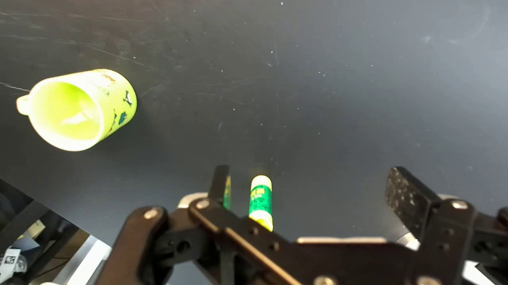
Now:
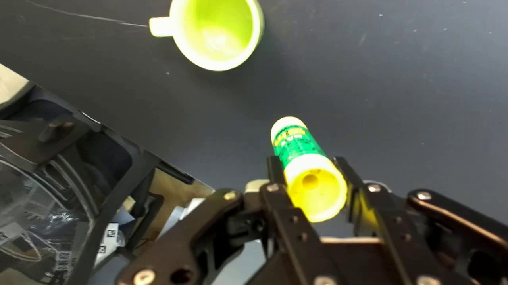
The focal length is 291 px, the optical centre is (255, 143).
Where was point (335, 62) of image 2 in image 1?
[199, 140]
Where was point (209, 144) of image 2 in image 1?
[89, 196]
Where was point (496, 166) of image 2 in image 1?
[333, 235]
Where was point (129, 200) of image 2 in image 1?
[37, 224]
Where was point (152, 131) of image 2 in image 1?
[34, 179]
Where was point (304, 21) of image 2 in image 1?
[171, 105]
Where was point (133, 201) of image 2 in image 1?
[42, 226]
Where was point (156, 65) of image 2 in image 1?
hidden
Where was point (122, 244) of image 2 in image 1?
[24, 269]
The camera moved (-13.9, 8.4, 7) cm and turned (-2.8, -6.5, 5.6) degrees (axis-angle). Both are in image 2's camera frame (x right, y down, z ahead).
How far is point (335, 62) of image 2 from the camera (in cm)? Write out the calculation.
Same point in image 1: (199, 140)
Lens distortion: small
With the camera's turn undone = (199, 140) rotated by (2.8, 6.5, -5.6) degrees = (232, 130)
Shift in x = 232 - 335 = -103 px
Pixels from centre = 232 - 255 = -23 px
Depth = (focal length * move right - pixels from centre * move ahead) / shift = (291 * (-13.9) - (-23) * 7) / (-103) = (-4044.9 - (-161)) / (-103) = -3883.9 / (-103) = 37.7 cm
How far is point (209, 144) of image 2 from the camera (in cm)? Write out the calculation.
Same point in image 1: (89, 196)
Lens distortion: small
With the camera's turn undone = (89, 196) rotated by (2.8, 6.5, -5.6) degrees = (136, 192)
Shift in x = 136 - 209 = -73 px
Pixels from centre = 136 - 255 = -119 px
Depth = (focal length * move right - pixels from centre * move ahead) / shift = (291 * (-13.9) - (-119) * 7) / (-73) = (-4044.9 - (-833)) / (-73) = -3211.9 / (-73) = 44.0 cm
